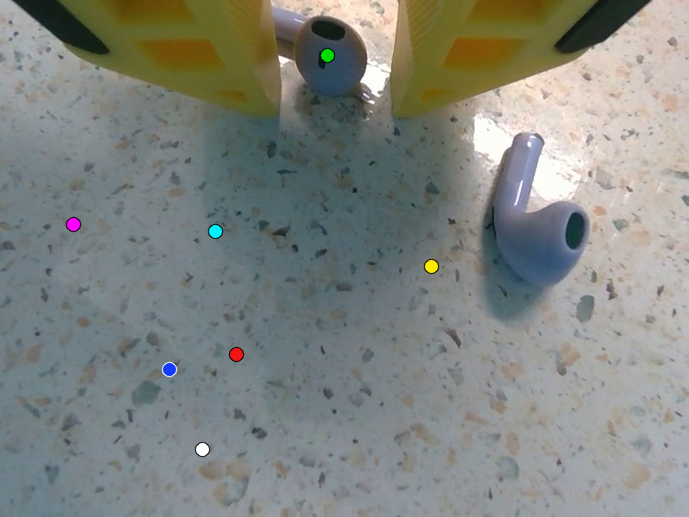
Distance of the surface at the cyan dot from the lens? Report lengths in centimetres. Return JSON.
{"estimate_cm": 8.6}

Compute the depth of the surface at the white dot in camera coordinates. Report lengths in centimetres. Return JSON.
{"estimate_cm": 7.5}

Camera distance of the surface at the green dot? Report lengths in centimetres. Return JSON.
{"estimate_cm": 8.3}

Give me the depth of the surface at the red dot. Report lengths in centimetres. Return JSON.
{"estimate_cm": 8.0}

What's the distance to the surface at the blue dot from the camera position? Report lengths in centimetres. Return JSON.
{"estimate_cm": 7.9}

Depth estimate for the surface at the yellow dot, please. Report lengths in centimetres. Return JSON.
{"estimate_cm": 8.4}

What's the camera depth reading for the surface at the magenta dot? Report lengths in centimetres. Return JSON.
{"estimate_cm": 8.6}

